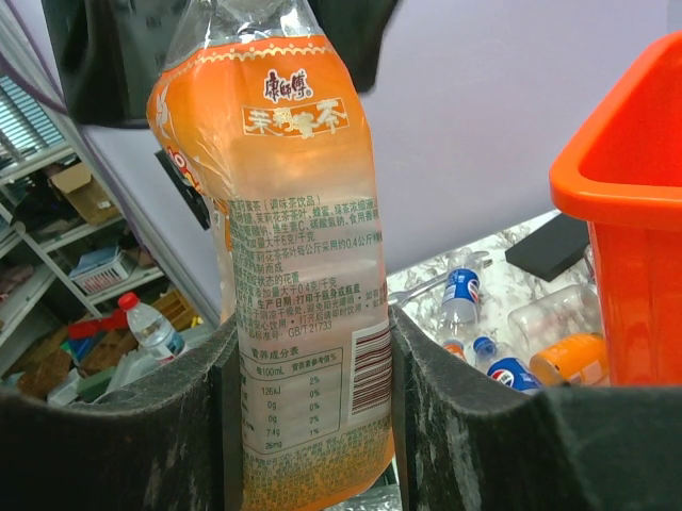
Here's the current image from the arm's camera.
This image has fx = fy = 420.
Query: With a tolerance of 40 millimetres, is the gripper pointed at the orange juice bottle at (254,101)?
Result: No.
Query: Robot, how far forward along the gripper's axis is the orange juice bottle at (254,101) from your fingertips? Answer in a sentence.
Result: The gripper's remaining advance to be level with the orange juice bottle at (254,101) is 9 millimetres.
